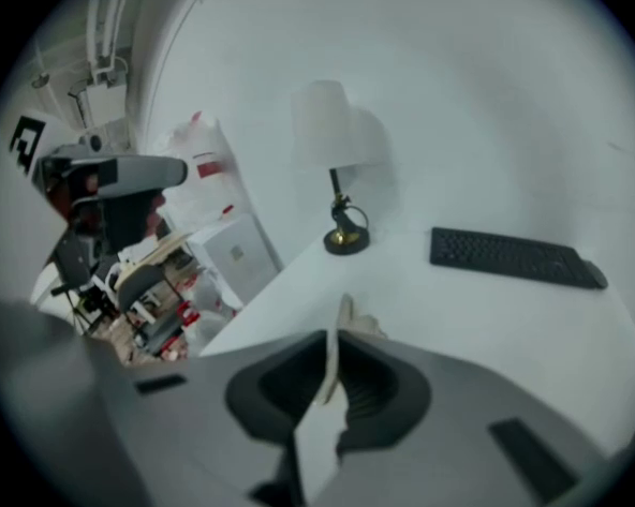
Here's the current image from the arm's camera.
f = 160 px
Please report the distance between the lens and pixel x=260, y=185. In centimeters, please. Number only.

64.6

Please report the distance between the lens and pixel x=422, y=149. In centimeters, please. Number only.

28.4

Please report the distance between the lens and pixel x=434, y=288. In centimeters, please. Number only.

25.3

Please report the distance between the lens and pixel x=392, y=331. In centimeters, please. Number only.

21.9

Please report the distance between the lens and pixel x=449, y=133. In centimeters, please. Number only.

22.9

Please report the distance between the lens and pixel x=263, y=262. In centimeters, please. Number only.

86.4

